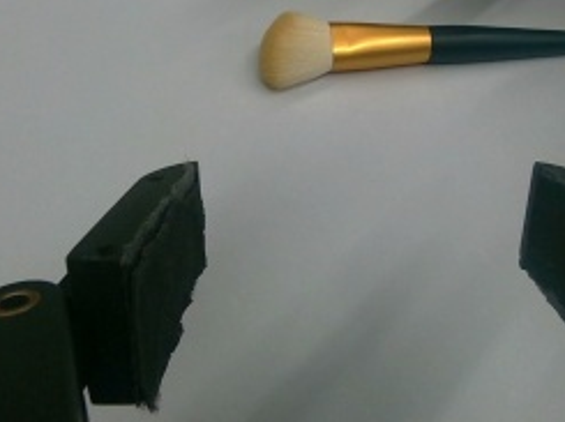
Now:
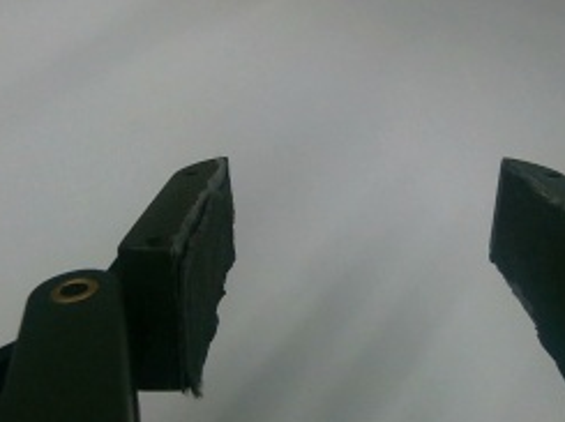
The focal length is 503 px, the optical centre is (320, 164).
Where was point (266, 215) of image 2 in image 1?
[325, 159]
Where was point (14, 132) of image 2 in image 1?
[85, 71]
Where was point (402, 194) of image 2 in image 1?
[460, 149]
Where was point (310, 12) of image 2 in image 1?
out of view
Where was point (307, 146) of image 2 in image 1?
[366, 99]
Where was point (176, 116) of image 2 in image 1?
[238, 65]
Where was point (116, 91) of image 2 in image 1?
[182, 39]
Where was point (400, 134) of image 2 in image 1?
[458, 93]
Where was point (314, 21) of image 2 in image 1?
out of view
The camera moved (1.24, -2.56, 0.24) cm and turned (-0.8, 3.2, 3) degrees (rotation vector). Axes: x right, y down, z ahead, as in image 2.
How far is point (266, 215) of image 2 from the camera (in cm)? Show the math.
Same point in image 1: (325, 159)
Lens distortion: small
Corrected for the turn = (325, 159) rotated by (0.8, -3.2, -3) degrees = (296, 152)
Shift in y = 152 - 215 = -63 px
Pixels from centre = 152 - 164 = -12 px
Depth = (focal length · move down - pixels from centre · move ahead) / shift = (503 · (-2.56) - (-12) · 0.24) / (-63) = (-1287.68 - (-2.88)) / (-63) = -1284.8 / (-63) = 20.4 cm
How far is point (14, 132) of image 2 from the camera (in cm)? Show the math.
Same point in image 1: (85, 71)
Lens distortion: small
Corrected for the turn = (85, 71) rotated by (0.8, -3.2, -3) degrees = (44, 75)
Shift in y = 75 - 132 = -57 px
Pixels from centre = 75 - 164 = -89 px
Depth = (focal length · move down - pixels from centre · move ahead) / shift = (503 · (-2.56) - (-89) · 0.24) / (-57) = (-1287.68 - (-21.36)) / (-57) = -1266.32 / (-57) = 22.2 cm
